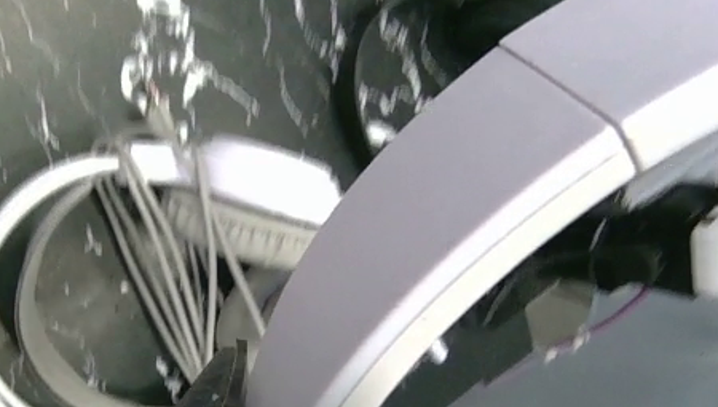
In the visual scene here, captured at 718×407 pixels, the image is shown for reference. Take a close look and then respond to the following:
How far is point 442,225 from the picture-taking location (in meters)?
0.073

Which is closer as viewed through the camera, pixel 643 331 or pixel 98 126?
pixel 98 126

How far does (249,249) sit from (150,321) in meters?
0.112

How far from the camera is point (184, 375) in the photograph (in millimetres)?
434

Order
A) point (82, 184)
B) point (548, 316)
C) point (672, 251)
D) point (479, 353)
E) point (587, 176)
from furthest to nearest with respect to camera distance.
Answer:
point (548, 316) → point (479, 353) → point (672, 251) → point (82, 184) → point (587, 176)

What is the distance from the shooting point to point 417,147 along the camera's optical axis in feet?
0.277

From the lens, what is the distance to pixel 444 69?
1.778ft

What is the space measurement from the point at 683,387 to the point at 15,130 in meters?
0.737

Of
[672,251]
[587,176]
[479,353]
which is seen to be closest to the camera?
[587,176]

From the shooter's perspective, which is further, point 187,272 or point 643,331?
point 643,331

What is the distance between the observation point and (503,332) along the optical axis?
60.6cm

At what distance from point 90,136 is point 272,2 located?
0.147m

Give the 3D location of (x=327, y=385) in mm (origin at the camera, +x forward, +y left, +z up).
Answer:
(76, 4, -20)

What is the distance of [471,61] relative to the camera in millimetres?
543

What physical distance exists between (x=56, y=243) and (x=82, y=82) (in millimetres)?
93

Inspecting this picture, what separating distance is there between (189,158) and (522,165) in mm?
305

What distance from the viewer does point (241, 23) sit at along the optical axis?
0.441 m

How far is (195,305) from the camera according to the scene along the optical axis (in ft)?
1.220

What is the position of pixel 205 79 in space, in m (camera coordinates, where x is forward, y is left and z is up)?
(0.429, 0.096, 0.077)

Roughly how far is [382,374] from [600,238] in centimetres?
51.0

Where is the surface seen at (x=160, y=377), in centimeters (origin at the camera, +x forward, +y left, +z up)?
(42.3, 12.7, -11.1)

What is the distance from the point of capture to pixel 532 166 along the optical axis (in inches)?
2.76

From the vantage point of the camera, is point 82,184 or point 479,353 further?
point 479,353
